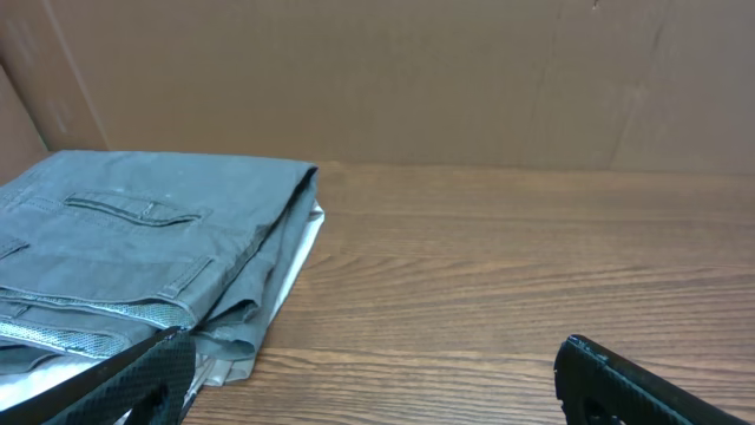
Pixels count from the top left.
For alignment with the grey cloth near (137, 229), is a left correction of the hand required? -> Yes.
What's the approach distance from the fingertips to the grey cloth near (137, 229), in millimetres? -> That'd be 209 mm.
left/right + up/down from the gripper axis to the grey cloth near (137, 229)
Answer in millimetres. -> Shift 202 mm left and 80 mm down.
